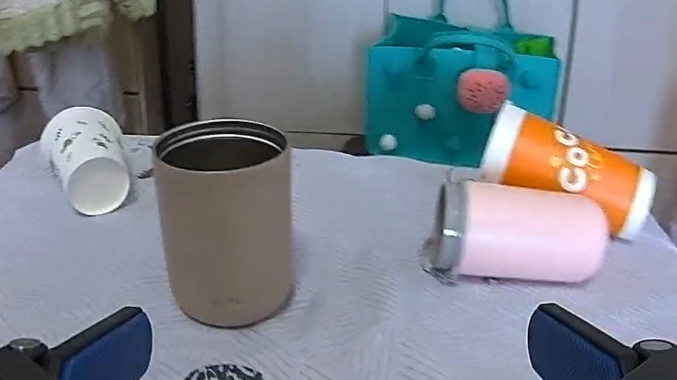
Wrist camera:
If the frame were rotated by two half-turns, where would the white paper cup located at (82,143) sit relative to the pink tumbler, right or left? left
Suppose the white paper cup located at (82,143) gets bumped rightward in the photo. Does that move it toward the centre? yes
